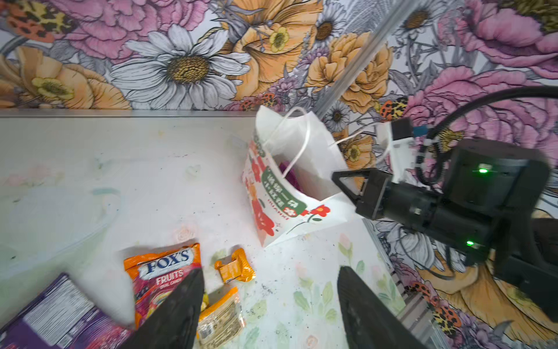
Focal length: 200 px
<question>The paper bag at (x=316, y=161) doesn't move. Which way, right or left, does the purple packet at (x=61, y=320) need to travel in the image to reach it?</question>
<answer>right</answer>
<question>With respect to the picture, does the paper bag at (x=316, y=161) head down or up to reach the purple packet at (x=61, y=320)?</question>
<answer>down</answer>
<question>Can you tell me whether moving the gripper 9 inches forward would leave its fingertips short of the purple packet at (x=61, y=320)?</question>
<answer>no</answer>
